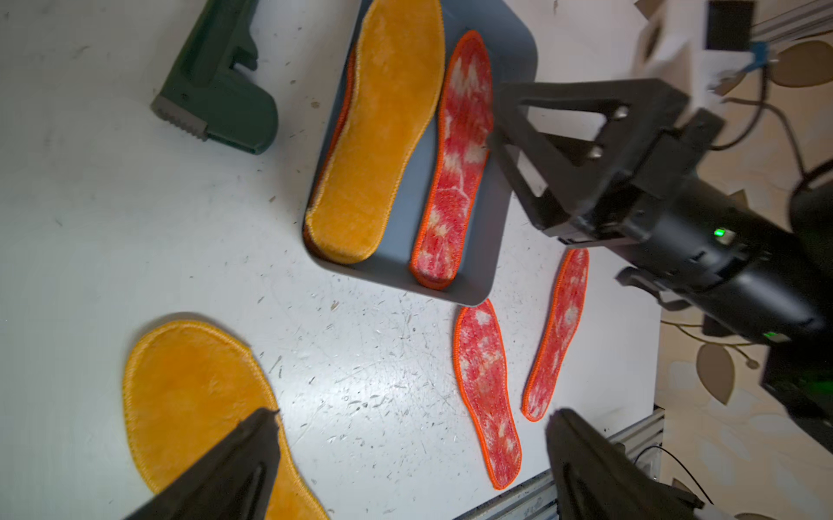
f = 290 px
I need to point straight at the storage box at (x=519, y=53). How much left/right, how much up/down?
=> 11.2 cm right and 13.1 cm up.
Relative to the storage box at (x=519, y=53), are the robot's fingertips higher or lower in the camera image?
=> The robot's fingertips are lower in the camera image.
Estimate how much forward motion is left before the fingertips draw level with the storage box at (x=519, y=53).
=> I'd say 30.9 cm.
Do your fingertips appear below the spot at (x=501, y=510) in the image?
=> No.
